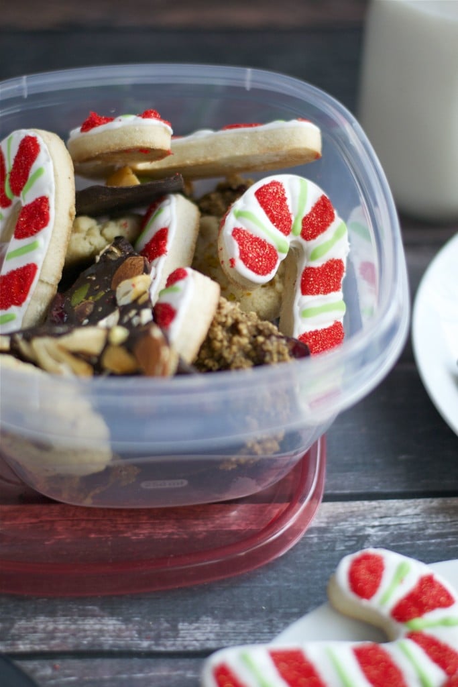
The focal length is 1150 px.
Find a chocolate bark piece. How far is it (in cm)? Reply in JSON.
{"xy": [96, 350], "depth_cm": 33.3}
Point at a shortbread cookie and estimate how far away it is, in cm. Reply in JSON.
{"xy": [239, 150], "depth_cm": 39.6}
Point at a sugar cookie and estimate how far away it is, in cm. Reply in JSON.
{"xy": [305, 247], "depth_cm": 39.0}
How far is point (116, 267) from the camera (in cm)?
37.2
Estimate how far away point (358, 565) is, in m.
0.349
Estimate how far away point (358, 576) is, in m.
0.346
